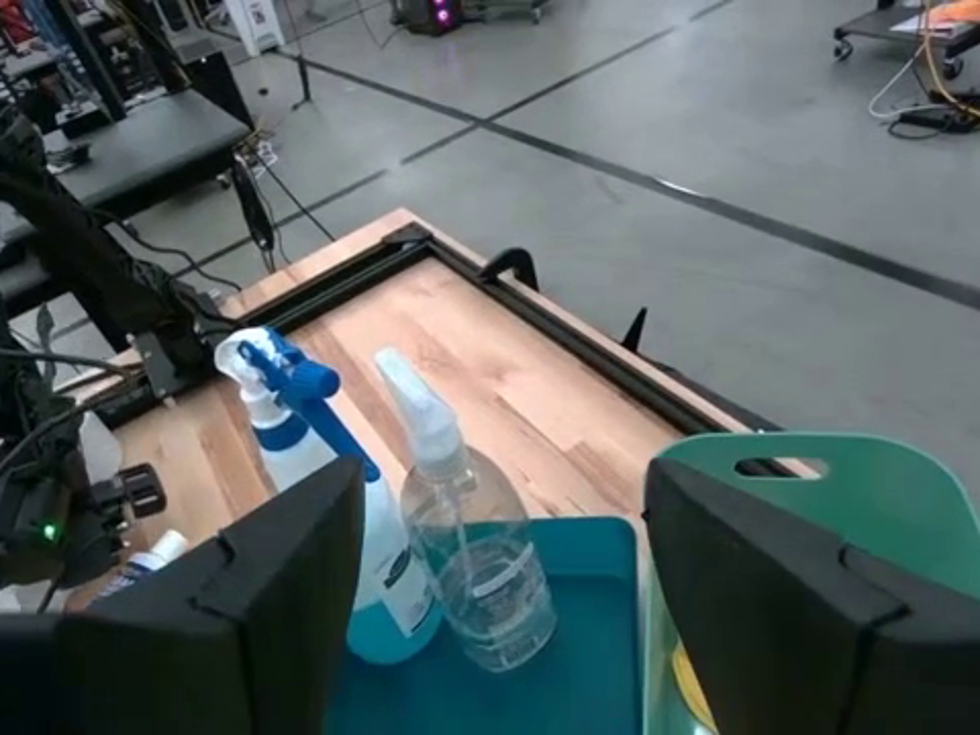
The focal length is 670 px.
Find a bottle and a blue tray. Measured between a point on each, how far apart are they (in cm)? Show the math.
Bottle: pixel (460, 503), depth ~ 40.2 cm
Blue tray: pixel (570, 693), depth ~ 48.0 cm
Gap across the image ~ 17.4 cm
Depth gap = 48.0 - 40.2 = 7.8 cm
Total distance = sqrt(gap across the image**2 + depth gap**2) = sqrt(17.4**2 + 7.8**2) = 19.1 cm
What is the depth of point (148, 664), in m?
0.044
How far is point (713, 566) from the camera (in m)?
0.082
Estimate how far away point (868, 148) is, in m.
2.532
